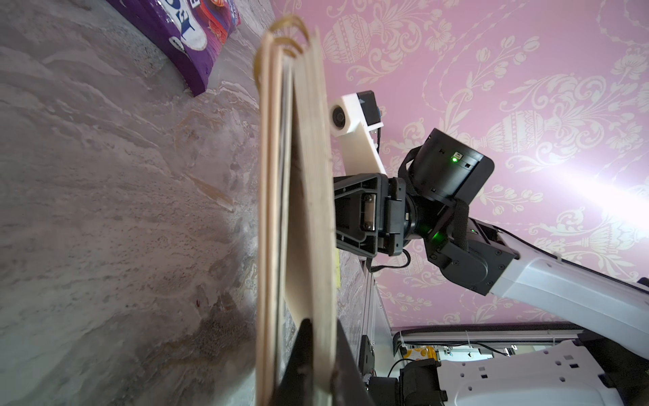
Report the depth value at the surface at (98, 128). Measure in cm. 13.9 cm
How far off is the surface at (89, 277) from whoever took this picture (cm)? 12.2 cm
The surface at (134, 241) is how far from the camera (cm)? 14.5 cm
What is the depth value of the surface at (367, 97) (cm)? 22.0 cm
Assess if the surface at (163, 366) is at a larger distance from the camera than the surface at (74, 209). Yep
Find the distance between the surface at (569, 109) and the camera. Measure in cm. 43.5 cm
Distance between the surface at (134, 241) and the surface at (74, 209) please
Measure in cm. 3.3 cm
